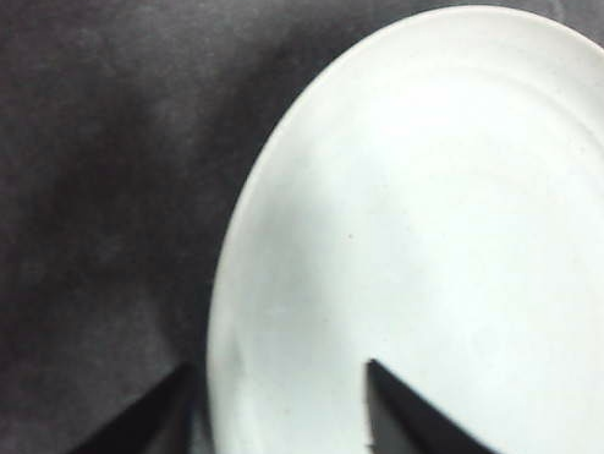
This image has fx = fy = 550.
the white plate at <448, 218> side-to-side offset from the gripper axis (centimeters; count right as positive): 5.7
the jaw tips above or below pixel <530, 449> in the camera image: above
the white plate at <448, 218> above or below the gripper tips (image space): above
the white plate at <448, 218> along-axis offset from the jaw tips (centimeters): 8.0
